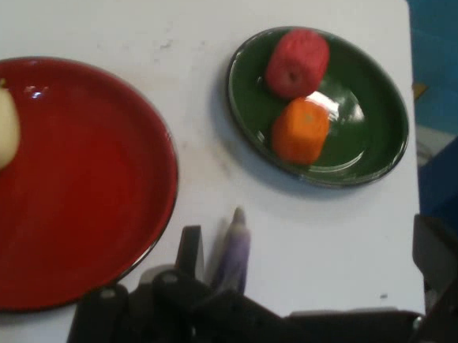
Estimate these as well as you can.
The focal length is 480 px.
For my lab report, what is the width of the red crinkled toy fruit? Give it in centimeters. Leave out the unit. 6.2
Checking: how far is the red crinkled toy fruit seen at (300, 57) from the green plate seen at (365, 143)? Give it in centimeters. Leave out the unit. 13.3
